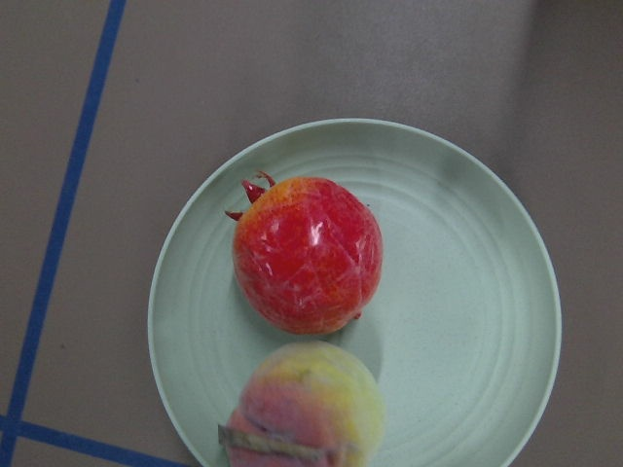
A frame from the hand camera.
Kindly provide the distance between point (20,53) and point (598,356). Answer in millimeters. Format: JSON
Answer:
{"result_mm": 452}
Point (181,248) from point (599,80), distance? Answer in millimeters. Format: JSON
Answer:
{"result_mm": 288}
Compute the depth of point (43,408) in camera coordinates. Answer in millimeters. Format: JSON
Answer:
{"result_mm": 300}
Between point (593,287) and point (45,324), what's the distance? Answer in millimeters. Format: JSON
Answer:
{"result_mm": 361}
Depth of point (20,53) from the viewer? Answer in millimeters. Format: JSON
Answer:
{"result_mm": 337}
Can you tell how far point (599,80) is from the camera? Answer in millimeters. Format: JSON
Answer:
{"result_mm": 290}
